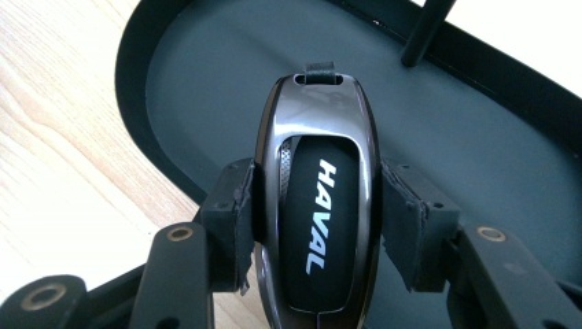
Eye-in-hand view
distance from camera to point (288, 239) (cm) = 8.4
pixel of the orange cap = Not found
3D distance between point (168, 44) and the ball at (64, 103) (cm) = Ball not found
